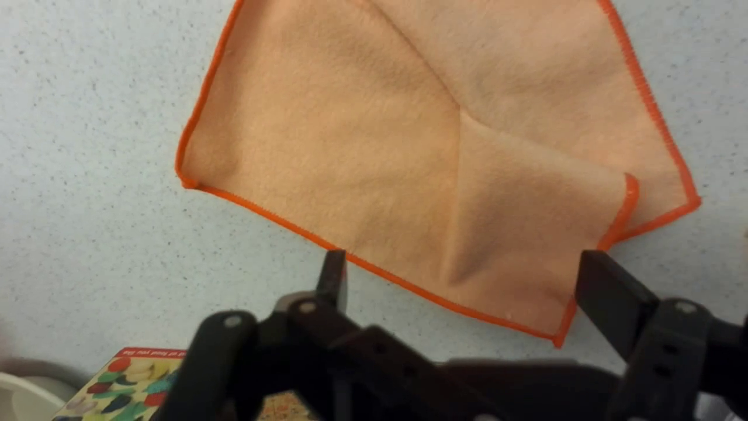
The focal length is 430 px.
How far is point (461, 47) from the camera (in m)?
0.223
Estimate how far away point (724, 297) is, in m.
0.267
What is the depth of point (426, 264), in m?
0.282
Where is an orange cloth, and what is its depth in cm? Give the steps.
Position in the image: (432, 129)
Edges: (222, 34), (682, 214)
Size in the image = √((682 − 222)² + (214 − 34)²) = 494 px
Physical size ≈ 28.5 cm
Depth = focal length × physical size ÷ size in the image = 430 × 28.5 ÷ 494 = 24.8 cm
